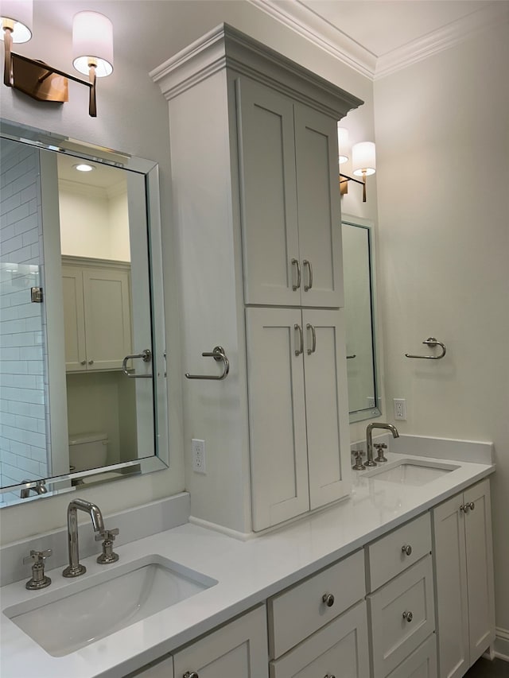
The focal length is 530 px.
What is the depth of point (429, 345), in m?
2.641
